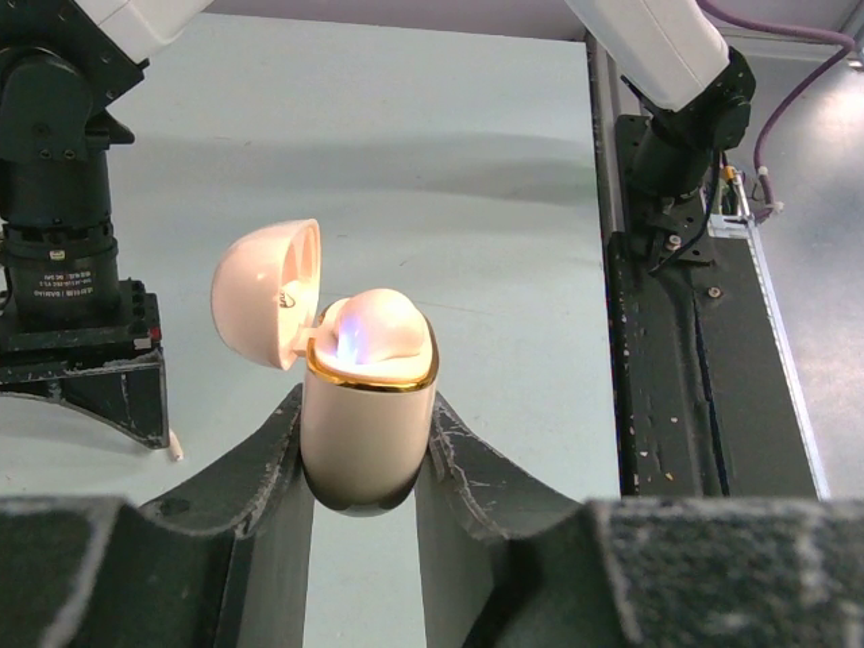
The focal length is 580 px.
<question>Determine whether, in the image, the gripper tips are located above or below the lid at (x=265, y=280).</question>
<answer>below</answer>
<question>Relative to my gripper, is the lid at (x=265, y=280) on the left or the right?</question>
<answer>left</answer>
